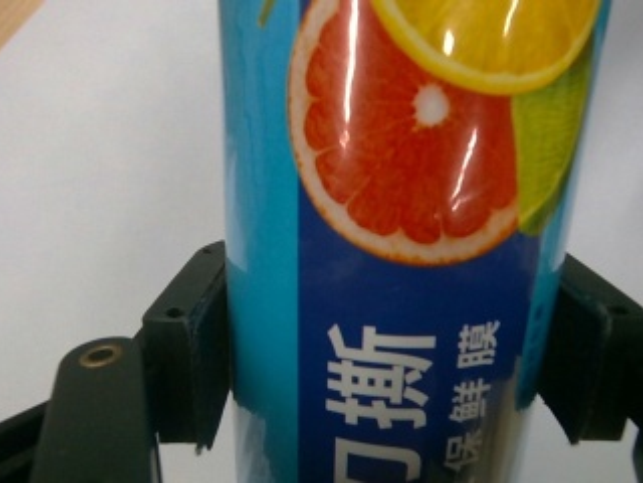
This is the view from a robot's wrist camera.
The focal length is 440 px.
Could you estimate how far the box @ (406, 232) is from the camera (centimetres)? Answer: approximately 5.6 cm
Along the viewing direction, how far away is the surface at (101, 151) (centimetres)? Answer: approximately 25.2 cm
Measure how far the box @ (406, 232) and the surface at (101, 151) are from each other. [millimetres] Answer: approximately 245 mm
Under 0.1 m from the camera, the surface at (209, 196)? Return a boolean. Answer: false
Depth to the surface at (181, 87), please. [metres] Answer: approximately 0.256 m
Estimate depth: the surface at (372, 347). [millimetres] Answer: approximately 61 mm
